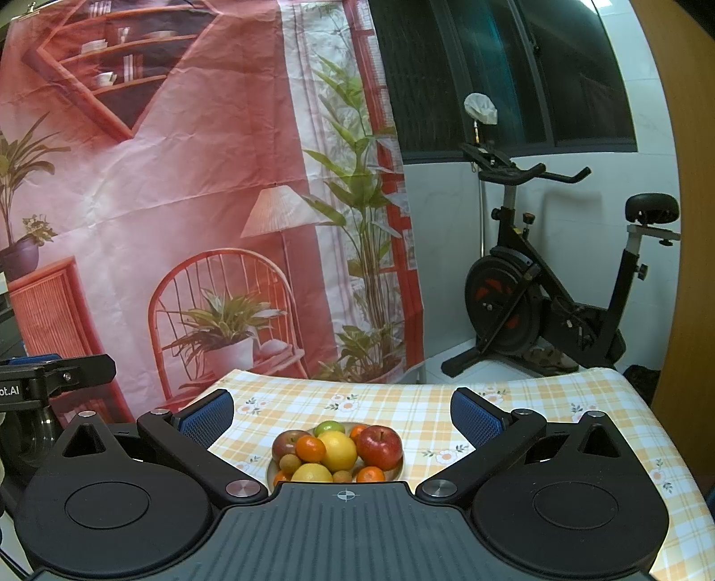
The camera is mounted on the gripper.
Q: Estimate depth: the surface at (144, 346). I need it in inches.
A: 28 inches
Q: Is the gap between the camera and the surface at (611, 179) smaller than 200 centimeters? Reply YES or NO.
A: YES
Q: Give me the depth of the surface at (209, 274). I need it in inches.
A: 31 inches
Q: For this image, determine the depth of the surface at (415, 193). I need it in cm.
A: 147 centimeters
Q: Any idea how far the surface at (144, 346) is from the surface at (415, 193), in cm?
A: 129 centimeters
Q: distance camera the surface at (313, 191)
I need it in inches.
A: 36 inches
